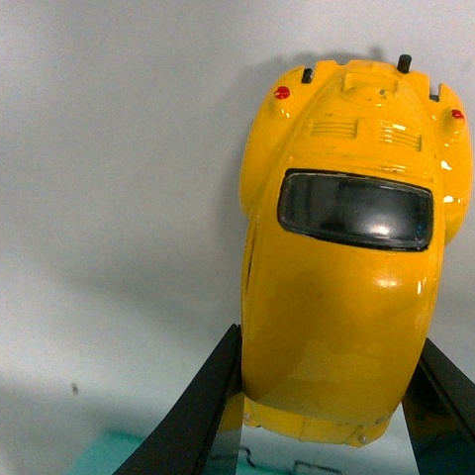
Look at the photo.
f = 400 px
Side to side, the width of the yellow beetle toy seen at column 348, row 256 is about 3.6 cm.
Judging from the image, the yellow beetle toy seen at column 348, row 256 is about 8.3 cm long.
